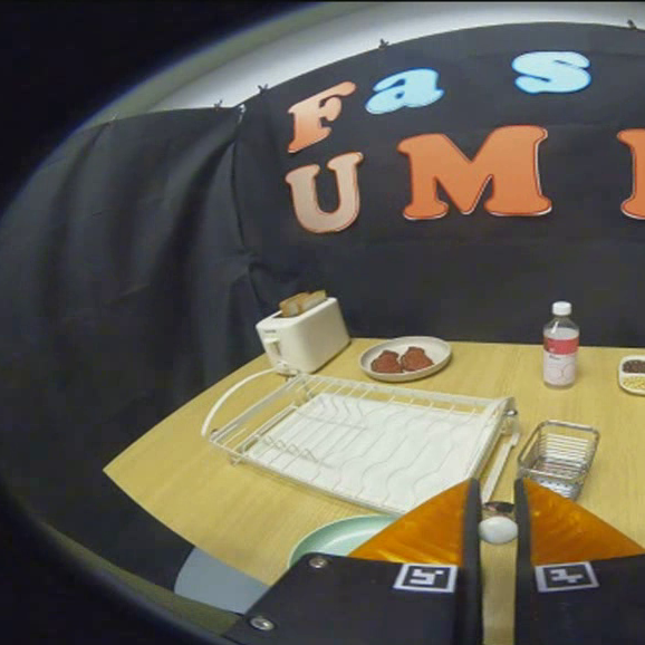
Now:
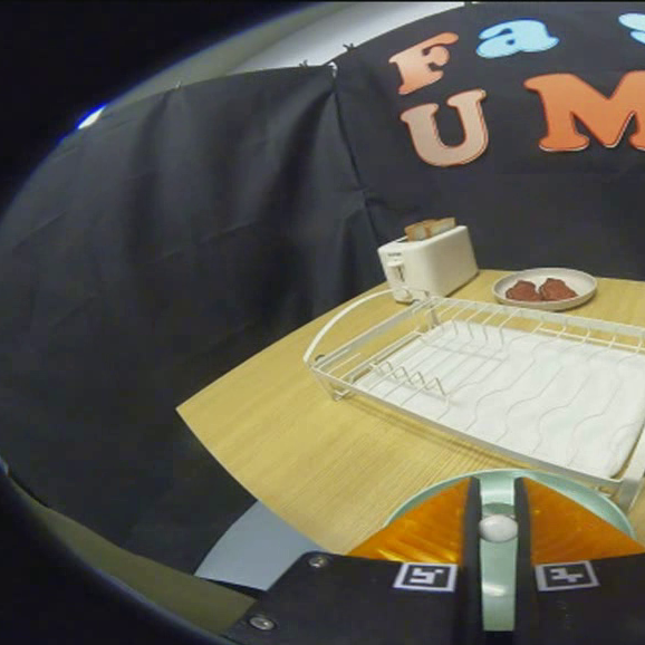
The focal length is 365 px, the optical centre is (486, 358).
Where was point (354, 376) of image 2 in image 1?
[244, 447]
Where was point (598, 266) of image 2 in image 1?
[455, 332]
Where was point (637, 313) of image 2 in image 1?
[487, 375]
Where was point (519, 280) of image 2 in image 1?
[384, 350]
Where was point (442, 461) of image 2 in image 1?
[324, 511]
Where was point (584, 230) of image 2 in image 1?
[441, 297]
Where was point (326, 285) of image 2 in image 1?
[215, 353]
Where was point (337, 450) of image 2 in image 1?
[239, 509]
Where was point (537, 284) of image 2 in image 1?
[400, 353]
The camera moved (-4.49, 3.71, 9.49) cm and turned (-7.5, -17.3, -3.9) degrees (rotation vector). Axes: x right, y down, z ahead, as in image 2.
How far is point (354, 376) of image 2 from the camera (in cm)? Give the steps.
Same point in image 1: (244, 447)
Lens distortion: too large to triangulate
Depth ≈ 50.0 cm
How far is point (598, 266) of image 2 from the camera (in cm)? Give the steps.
Same point in image 1: (455, 332)
Lens distortion: too large to triangulate
Depth ≈ 72.6 cm
